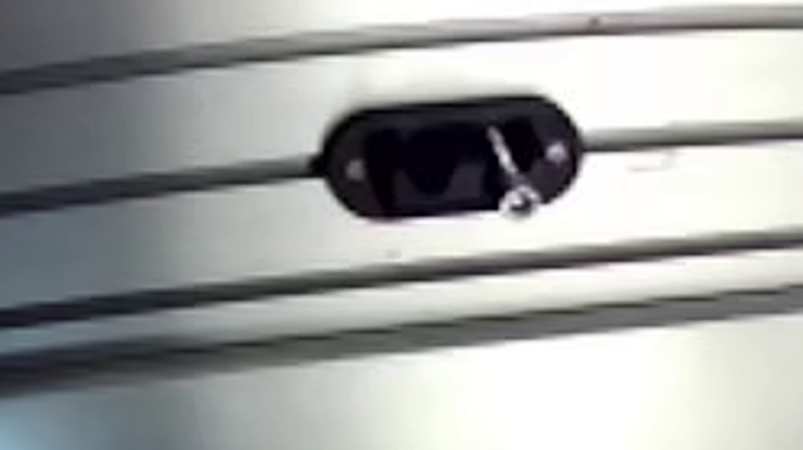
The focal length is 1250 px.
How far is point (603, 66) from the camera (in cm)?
48.1
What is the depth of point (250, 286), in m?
0.520
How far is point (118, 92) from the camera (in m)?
0.475
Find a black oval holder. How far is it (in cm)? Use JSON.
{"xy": [451, 160], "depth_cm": 47.7}
